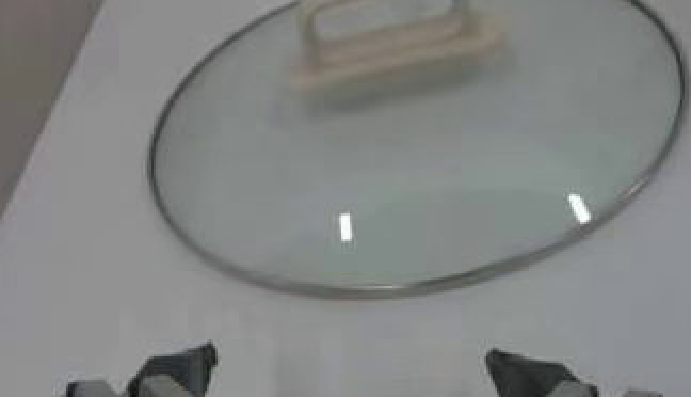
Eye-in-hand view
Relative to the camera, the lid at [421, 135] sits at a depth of 35.0 centimeters.
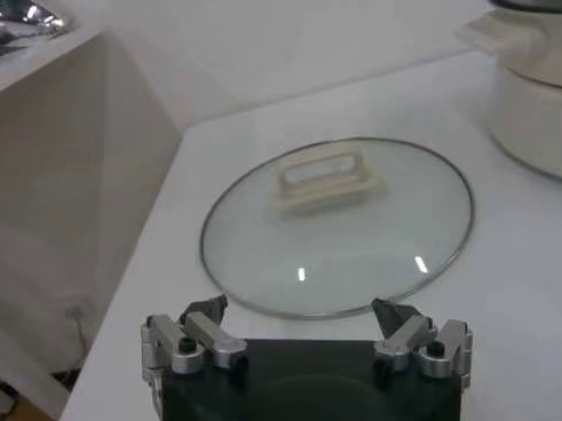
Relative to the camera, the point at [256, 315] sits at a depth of 31.5 centimeters.
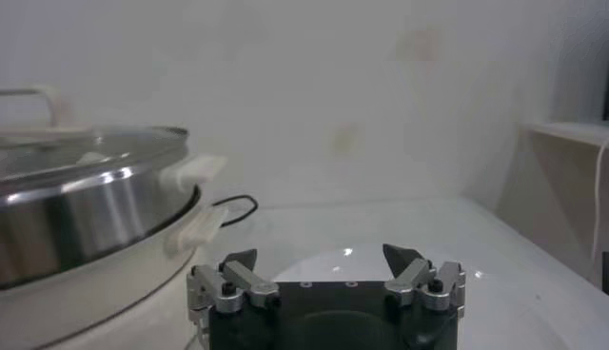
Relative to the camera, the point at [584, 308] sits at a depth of 35.6 centimeters.
